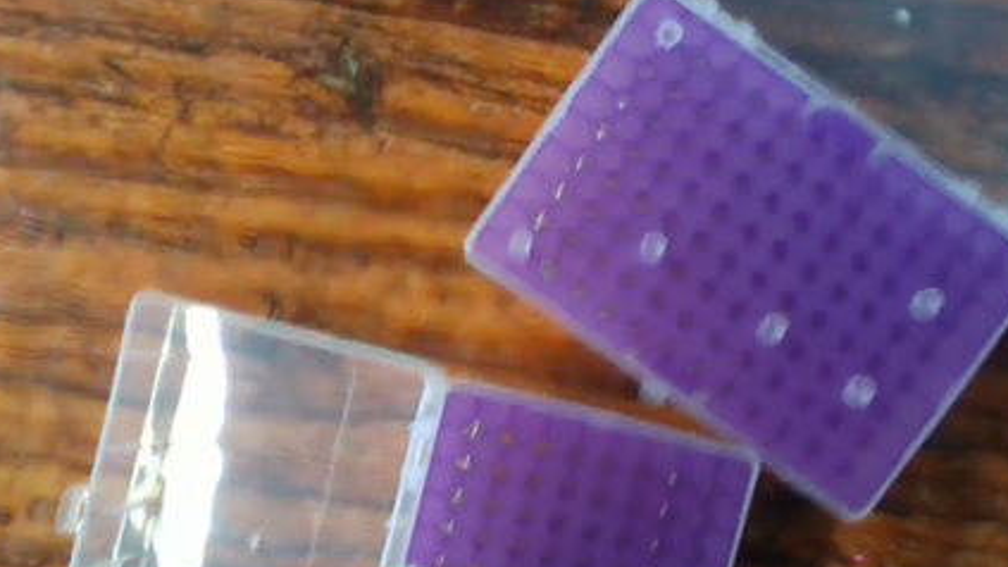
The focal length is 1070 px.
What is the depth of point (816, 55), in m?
0.306
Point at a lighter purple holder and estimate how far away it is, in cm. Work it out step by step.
Location: (718, 222)
Edges: (558, 108), (956, 392)
Size in pixels = √((956 − 558)² + (392 − 108)²) = 489 px
True size ≈ 12.1 cm
Distance from the camera = focal length × true size / size in pixels = 1070 × 12.1 / 489 = 26.5 cm
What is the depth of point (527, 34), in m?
0.308
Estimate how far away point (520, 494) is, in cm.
27.0
